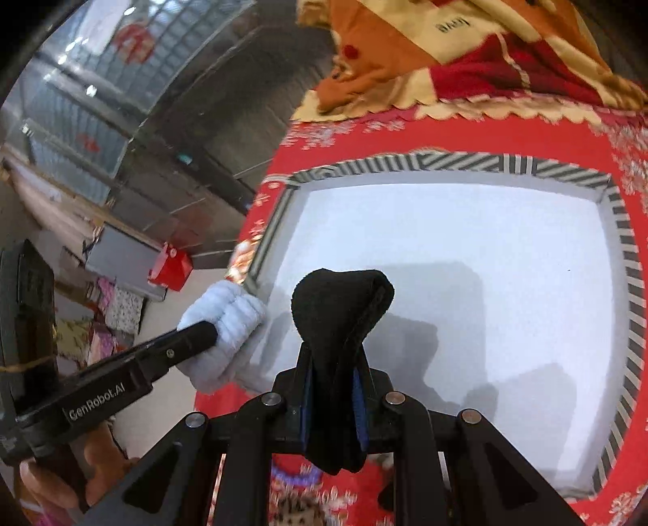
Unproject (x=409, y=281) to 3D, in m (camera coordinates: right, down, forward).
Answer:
(0.064, -0.004, 0.186)

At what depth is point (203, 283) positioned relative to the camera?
1905 millimetres

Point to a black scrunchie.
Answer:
(340,308)

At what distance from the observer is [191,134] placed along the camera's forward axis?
0.74 m

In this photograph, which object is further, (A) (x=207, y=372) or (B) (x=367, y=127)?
(B) (x=367, y=127)

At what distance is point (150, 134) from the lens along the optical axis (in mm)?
686

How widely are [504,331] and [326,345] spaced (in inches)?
4.90

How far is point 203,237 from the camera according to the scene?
1.69 m

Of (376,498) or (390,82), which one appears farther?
(390,82)

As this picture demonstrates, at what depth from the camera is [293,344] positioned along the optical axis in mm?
222

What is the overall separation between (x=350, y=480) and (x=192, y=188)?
1.22m

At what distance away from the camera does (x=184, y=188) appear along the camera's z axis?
991 mm

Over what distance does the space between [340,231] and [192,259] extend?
2.35 metres

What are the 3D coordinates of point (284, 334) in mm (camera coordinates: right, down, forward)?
(-39, 45, 231)

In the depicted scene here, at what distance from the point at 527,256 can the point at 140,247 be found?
2.87m

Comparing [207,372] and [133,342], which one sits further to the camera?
[133,342]

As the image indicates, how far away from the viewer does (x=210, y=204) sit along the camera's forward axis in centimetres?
113.5

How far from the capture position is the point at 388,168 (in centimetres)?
20.8
